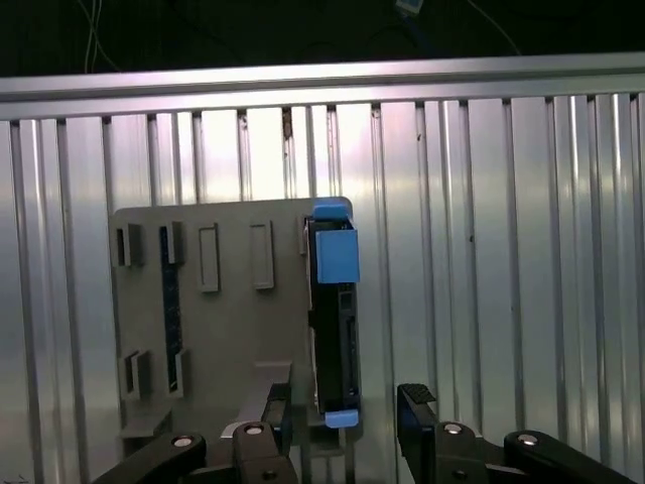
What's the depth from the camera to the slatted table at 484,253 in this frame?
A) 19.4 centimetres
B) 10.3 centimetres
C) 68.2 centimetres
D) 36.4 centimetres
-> D
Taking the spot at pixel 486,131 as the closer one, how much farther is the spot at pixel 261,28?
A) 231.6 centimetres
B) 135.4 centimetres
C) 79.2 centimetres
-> C
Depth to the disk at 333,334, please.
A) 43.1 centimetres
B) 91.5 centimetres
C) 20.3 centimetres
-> C
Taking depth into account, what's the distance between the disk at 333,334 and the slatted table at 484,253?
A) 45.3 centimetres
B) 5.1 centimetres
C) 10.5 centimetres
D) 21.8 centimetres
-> D
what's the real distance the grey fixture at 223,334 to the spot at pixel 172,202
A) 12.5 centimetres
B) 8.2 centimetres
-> A
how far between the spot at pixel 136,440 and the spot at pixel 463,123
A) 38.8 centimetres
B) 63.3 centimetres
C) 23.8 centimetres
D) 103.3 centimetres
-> A
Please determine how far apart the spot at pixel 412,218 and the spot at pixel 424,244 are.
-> 2.7 centimetres
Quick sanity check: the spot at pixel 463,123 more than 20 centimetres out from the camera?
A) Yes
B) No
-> A
